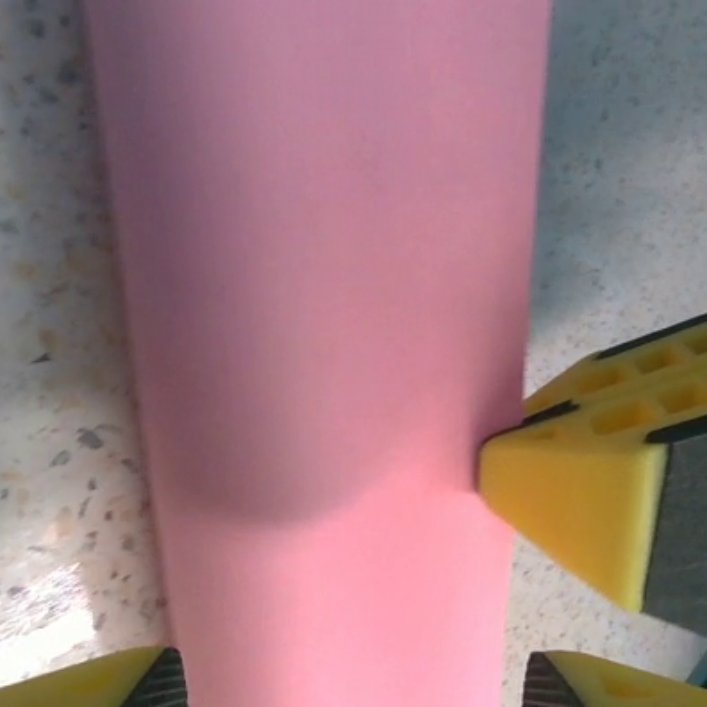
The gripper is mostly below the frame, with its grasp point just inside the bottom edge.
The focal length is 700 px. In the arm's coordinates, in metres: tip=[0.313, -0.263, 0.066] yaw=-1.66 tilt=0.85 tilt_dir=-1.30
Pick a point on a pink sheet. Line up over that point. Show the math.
Pink sheet: pixel (322, 161)
Going straight down, the gripper lands at: (178, 589)
Offset right in the image ≈ 0.013 m
Offset up in the image ≈ 0.070 m
Image right, in the arm's axes = (cos(yaw), sin(yaw)) = (cos(-1.66), sin(-1.66)) = (-0.089, -0.996)
Image up, in the arm's axes = (-sin(yaw), cos(yaw)) = (0.996, -0.089)
Move = offset right * image right + offset up * image up = 0.013 * (-0.089, -0.996) + 0.070 * (0.996, -0.089) = (0.069, -0.019) m
Target = tip + move = (0.313, -0.263) + (0.069, -0.019) = (0.382, -0.282) m
Distance to move = sqrt(0.069^2 + (-0.019)^2) = 0.072 m
Lined up already (within 0.02 m)? 0.072 >= 0.02, so no
